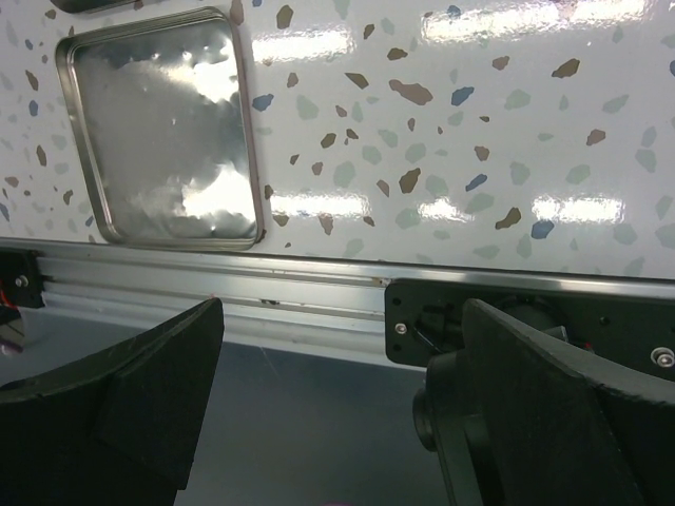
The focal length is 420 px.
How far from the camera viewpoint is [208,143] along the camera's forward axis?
34.6 centimetres

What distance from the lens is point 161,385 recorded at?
0.326 ft

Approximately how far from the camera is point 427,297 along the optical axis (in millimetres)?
313

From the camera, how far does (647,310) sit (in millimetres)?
266

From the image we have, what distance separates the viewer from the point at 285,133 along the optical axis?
1.049 ft

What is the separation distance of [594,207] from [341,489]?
0.34m

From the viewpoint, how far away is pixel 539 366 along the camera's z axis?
9.1cm

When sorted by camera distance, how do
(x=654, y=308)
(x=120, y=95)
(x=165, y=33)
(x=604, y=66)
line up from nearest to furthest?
(x=604, y=66), (x=654, y=308), (x=165, y=33), (x=120, y=95)

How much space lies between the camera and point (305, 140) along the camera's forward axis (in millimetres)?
316

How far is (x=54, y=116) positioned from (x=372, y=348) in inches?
14.72

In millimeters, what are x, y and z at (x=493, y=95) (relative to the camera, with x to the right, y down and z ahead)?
(94, -105, 264)

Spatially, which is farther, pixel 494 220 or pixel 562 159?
pixel 494 220

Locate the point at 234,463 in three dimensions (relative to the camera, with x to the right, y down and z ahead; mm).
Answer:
(-122, 223, 451)

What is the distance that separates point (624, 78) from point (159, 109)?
34.1cm

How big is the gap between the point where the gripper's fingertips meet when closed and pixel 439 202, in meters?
0.17

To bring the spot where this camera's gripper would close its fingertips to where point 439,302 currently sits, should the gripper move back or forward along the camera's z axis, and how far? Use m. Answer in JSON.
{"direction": "forward", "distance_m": 0.161}

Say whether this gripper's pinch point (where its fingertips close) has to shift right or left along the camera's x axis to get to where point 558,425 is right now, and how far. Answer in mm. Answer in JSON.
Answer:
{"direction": "right", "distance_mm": 45}

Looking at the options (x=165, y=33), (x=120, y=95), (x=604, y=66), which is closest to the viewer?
(x=604, y=66)

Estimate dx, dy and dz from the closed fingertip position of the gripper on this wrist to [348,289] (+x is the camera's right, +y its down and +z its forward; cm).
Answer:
(0.4, 0.7, 19.3)

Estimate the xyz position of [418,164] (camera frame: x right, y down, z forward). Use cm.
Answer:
(5.1, -6.7, 29.3)

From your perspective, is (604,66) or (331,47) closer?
(604,66)

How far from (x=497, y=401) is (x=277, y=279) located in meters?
0.27

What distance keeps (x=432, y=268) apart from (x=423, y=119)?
0.352ft

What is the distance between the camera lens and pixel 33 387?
71 mm

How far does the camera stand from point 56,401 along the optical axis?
6.4 cm

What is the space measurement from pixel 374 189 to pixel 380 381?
16.4 cm
